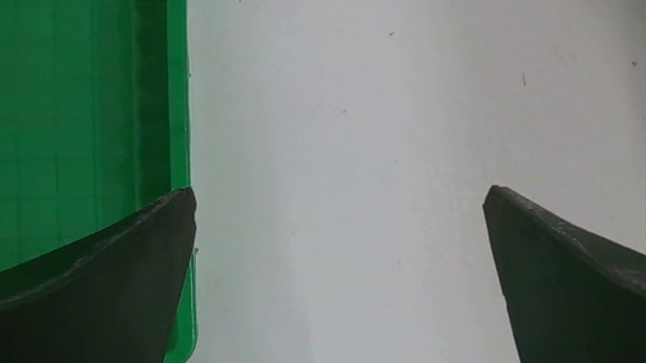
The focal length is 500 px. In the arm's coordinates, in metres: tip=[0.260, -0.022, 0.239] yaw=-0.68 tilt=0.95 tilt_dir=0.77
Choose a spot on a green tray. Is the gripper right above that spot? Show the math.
Green tray: pixel (59, 96)
Spot straight below the gripper: (292, 180)
Offset right in the picture ~ -0.168 m
Offset up in the picture ~ 0.062 m
Picture right, in the arm's axes = (cos(yaw), sin(yaw)) = (cos(-0.68), sin(-0.68)) = (0.778, -0.629)
Picture up, in the arm's axes = (-sin(yaw), cos(yaw)) = (0.629, 0.778)
Move = offset right * picture right + offset up * picture up = -0.168 * (0.778, -0.629) + 0.062 * (0.629, 0.778) = (-0.092, 0.154) m
Goal = tip + move = (0.260, -0.022) + (-0.092, 0.154) = (0.168, 0.132) m
Length of the move = sqrt((-0.092)**2 + 0.154**2) = 0.179 m
Lined up (within 0.02 m)? 0.179 >= 0.02, so no
